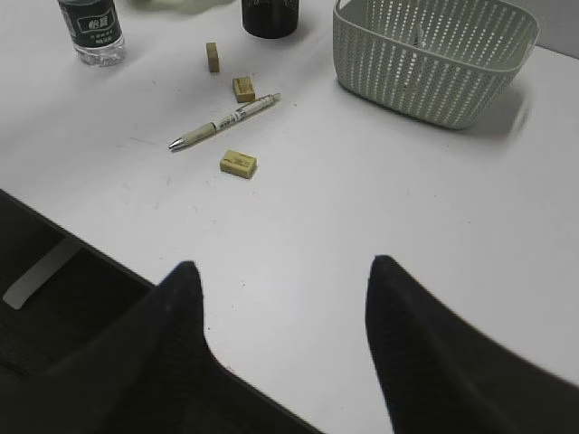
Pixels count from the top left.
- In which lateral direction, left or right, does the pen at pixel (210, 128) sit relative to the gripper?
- Left, no doubt.
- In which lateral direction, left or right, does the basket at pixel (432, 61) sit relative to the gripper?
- Right, no doubt.
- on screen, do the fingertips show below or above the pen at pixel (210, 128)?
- In the image, the fingertips are below the pen at pixel (210, 128).
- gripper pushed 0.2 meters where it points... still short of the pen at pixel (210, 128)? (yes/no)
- yes
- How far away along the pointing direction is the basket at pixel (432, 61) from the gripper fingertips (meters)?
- Around 0.352 meters forward.
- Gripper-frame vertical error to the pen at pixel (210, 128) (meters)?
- It's 0.054 meters down.
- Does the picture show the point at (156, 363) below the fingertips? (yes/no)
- Yes.
